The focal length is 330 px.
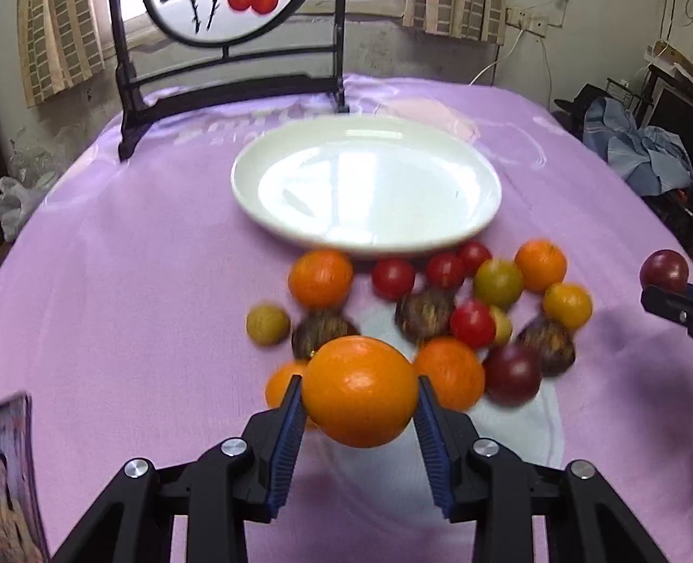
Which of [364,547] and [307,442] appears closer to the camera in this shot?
[364,547]

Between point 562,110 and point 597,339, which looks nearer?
point 597,339

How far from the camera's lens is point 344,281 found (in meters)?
0.210

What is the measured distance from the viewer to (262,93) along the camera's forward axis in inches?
17.74

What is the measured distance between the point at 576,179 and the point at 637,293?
7.99 inches

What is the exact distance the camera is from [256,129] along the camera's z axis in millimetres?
407

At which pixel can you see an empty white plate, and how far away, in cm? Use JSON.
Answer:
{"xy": [477, 175], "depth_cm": 31.5}

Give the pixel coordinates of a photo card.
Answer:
[12,494]

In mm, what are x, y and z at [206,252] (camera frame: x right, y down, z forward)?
(-118, -26, 261)

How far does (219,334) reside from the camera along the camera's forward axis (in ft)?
0.691

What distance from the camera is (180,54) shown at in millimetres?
809

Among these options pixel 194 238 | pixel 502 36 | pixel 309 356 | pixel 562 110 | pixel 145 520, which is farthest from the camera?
pixel 562 110

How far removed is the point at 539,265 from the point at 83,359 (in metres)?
0.358

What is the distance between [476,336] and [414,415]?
91 millimetres

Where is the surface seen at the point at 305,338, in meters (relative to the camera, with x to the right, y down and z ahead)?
(-0.024, 0.033, 0.192)

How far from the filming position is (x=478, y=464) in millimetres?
65

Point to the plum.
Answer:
(664,270)

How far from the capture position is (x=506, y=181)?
34.9cm

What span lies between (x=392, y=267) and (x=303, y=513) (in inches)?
6.33

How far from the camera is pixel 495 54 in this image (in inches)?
36.37
